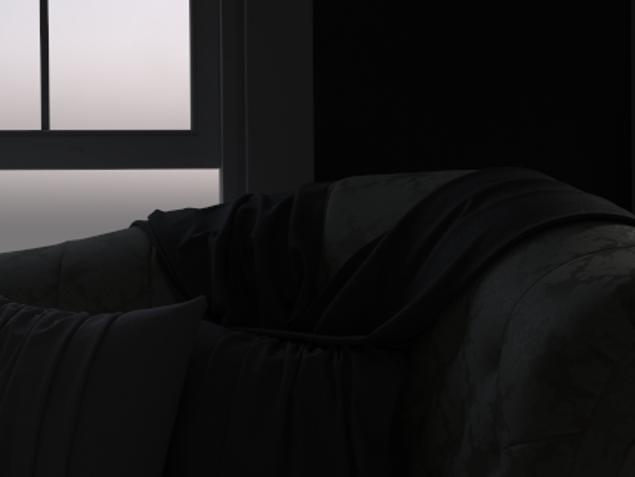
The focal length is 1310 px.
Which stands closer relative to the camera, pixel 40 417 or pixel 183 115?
pixel 40 417

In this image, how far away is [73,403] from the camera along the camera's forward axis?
2.43m

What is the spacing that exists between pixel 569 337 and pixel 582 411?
0.37ft

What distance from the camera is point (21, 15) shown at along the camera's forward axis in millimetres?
3450

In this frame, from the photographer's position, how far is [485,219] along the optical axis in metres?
2.48

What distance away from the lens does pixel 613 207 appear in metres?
2.43

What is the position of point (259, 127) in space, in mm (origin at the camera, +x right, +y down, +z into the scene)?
(-155, -292, 3453)

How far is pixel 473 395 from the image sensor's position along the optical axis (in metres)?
2.28

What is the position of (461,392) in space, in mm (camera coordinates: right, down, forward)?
(256, 275, 2361)

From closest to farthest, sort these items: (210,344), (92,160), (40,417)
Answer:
1. (40,417)
2. (210,344)
3. (92,160)

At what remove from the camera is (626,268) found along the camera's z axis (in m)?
2.08

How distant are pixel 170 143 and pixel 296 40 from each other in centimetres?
43

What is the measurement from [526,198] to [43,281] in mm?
1081

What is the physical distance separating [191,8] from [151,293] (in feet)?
3.25

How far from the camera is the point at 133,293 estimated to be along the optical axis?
9.32ft

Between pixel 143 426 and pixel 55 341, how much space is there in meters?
0.25

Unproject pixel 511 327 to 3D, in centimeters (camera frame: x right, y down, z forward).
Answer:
(32, 15, 217)

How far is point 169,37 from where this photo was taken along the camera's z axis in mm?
3518

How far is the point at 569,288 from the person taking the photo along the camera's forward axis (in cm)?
209

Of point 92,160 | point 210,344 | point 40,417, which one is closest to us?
point 40,417

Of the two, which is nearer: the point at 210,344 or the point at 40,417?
the point at 40,417

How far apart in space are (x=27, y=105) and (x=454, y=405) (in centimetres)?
161
